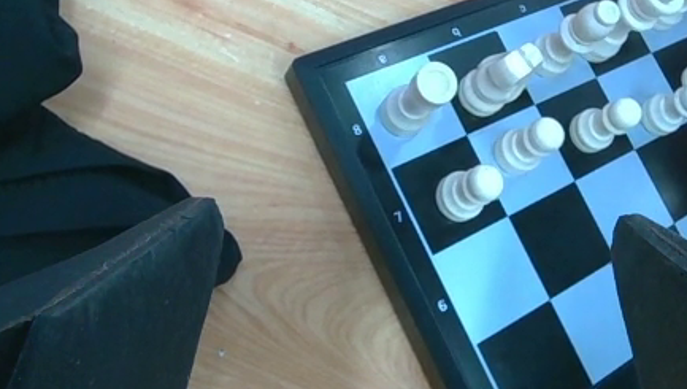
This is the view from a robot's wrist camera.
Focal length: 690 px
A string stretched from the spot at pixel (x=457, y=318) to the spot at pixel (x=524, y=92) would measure 3.4in.
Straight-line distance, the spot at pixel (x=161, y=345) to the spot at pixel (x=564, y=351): 5.8in.
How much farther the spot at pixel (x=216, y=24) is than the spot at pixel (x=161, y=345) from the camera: 4.4in.
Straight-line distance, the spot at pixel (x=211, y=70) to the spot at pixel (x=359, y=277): 3.3in.
